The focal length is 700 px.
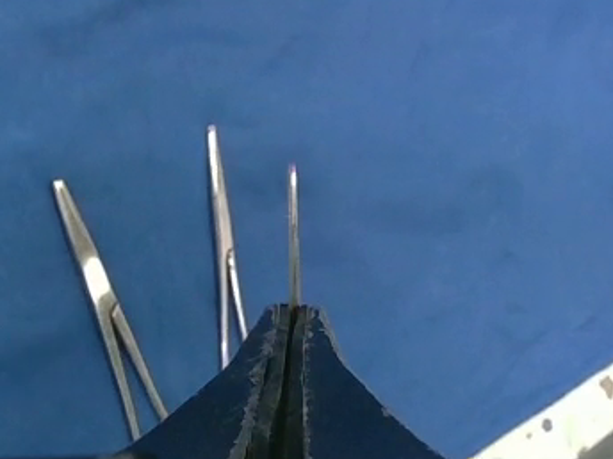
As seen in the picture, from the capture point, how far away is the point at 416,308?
0.991 feet

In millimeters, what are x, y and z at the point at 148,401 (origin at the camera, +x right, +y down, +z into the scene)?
(-51, 56, 230)

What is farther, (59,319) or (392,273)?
(392,273)

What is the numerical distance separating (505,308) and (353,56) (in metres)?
0.149

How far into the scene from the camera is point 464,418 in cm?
32.6

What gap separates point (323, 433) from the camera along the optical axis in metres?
0.084

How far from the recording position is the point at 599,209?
0.382 metres

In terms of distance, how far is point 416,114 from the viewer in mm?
294

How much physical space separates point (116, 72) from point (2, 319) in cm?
8.1

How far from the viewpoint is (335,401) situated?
0.313 ft

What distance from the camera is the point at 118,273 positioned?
0.222 metres

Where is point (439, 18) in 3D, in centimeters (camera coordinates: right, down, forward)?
(5.8, -9.3, 29.9)

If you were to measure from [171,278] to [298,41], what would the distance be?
0.323 feet

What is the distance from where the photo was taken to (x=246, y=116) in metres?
0.245

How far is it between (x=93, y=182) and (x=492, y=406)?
22.2 cm

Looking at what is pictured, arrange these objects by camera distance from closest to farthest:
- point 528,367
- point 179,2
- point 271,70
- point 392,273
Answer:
point 179,2
point 271,70
point 392,273
point 528,367

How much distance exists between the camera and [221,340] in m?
0.244

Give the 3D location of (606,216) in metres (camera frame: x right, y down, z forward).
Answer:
(0.171, -0.008, 0.388)

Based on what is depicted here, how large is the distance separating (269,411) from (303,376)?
0.52 inches

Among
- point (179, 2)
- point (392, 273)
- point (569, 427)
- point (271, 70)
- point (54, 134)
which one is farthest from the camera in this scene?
point (569, 427)

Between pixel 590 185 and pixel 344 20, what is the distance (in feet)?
0.614

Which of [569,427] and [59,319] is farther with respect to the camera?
[569,427]

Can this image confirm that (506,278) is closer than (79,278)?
No
